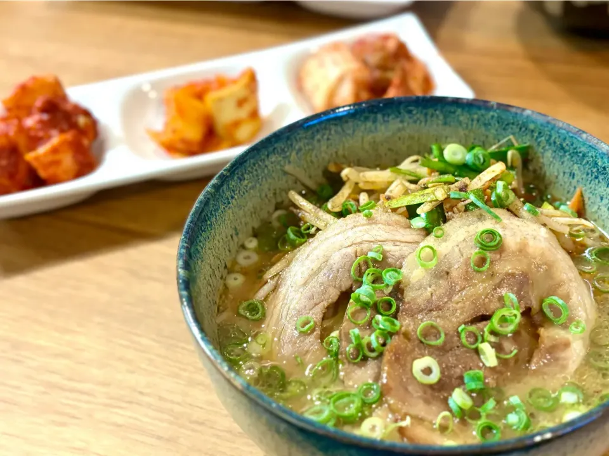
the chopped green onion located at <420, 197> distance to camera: 29 centimetres
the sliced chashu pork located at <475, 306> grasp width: 6 centimetres
